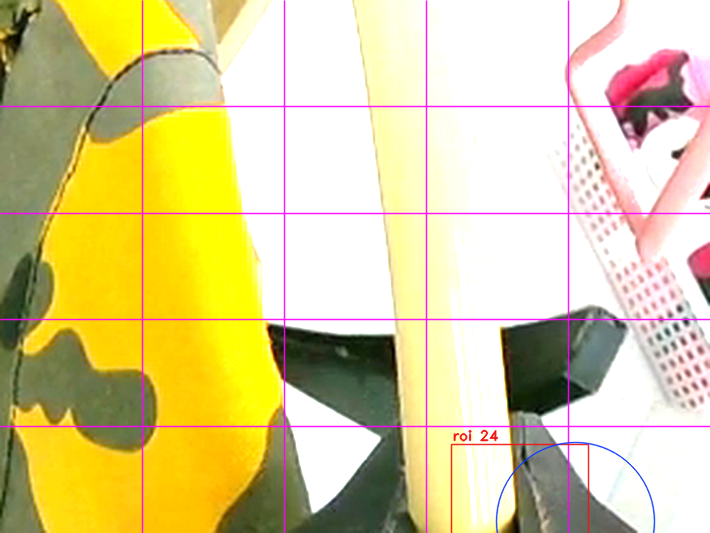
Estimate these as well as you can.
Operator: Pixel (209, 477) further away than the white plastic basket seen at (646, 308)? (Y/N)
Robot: N
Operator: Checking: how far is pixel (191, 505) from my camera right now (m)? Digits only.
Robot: 0.177
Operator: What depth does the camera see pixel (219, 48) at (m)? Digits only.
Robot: 0.494
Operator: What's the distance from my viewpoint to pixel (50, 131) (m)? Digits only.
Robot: 0.219
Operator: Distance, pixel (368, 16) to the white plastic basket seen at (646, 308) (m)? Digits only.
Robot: 0.629
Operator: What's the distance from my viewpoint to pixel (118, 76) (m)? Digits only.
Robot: 0.209
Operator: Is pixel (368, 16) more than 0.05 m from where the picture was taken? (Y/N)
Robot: Y
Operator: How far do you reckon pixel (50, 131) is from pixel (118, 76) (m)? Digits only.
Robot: 0.021
